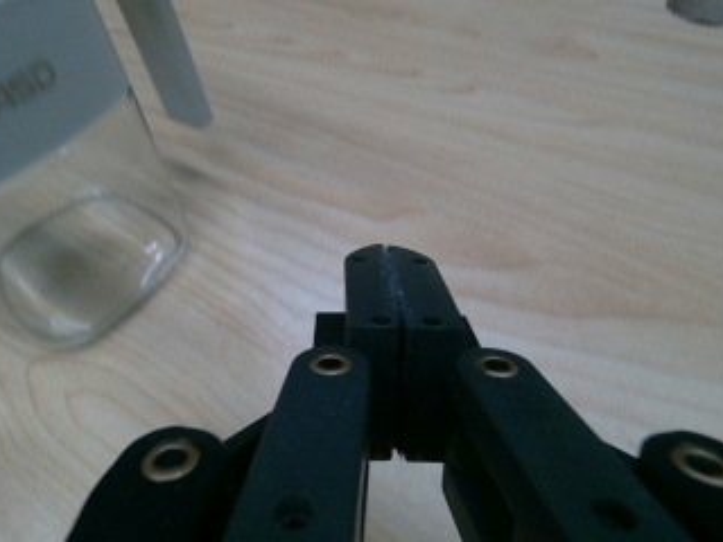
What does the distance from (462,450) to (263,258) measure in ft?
0.426

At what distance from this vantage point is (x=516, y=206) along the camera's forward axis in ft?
0.667

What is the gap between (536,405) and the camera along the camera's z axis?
0.066 metres

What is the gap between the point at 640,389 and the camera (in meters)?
0.152

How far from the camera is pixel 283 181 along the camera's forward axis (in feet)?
0.713

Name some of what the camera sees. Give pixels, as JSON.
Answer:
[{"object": "jar", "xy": [37, 204]}]

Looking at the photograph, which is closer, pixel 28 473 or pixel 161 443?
pixel 161 443

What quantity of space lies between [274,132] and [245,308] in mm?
105

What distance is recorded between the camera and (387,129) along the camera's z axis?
239 millimetres

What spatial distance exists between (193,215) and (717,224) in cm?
21.0

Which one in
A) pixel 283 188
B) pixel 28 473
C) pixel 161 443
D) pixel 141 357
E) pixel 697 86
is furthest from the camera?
pixel 697 86

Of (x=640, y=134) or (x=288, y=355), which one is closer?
(x=288, y=355)

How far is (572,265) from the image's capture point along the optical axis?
0.600 feet

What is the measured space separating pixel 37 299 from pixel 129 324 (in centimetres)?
3.6

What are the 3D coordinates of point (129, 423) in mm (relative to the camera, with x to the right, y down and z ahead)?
(-72, 47, 149)

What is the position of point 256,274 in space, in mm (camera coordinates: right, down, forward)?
(-40, 1, 185)

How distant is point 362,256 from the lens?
4.75 inches

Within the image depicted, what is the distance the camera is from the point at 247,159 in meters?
0.228
